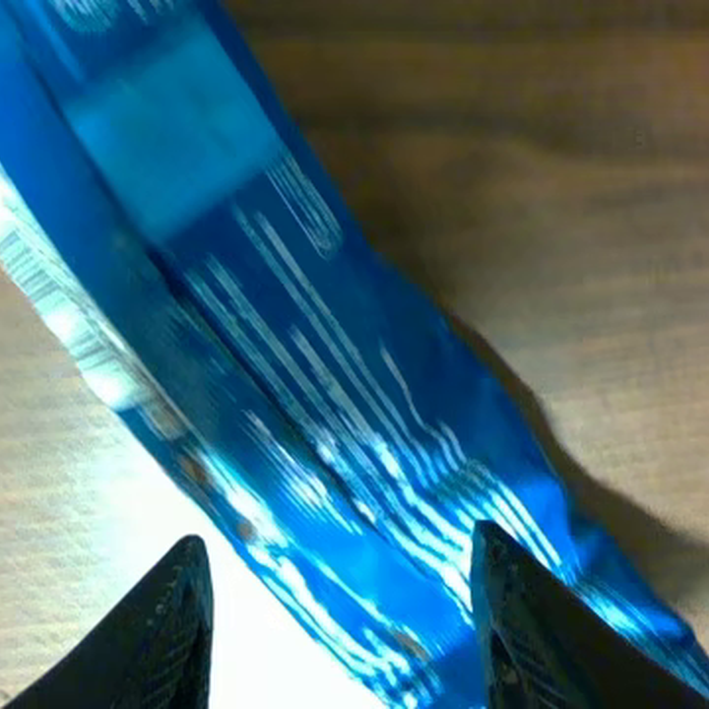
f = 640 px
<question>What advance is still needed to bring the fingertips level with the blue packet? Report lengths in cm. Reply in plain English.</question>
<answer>1.9 cm from the fingertips.</answer>
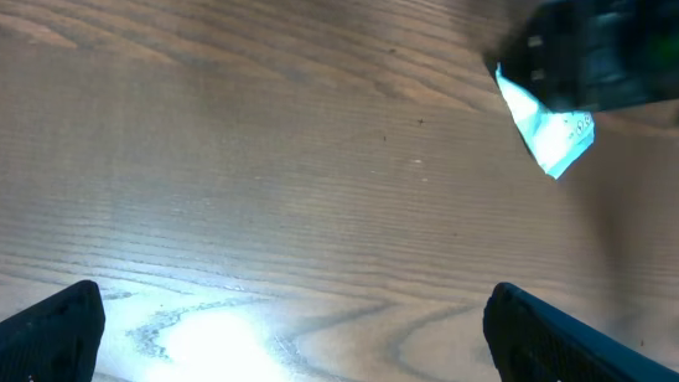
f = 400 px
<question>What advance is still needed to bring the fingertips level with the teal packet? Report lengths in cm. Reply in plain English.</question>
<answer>28.3 cm from the fingertips.</answer>
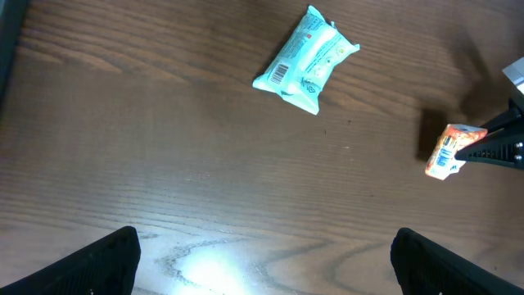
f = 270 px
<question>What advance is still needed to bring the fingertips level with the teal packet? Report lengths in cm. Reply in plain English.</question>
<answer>26.8 cm from the fingertips.</answer>
